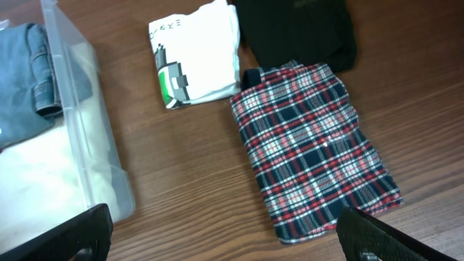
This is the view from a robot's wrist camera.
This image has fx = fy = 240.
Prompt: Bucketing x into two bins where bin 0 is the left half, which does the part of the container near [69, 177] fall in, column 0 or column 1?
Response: Column 0

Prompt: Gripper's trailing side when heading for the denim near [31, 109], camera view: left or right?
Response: Right

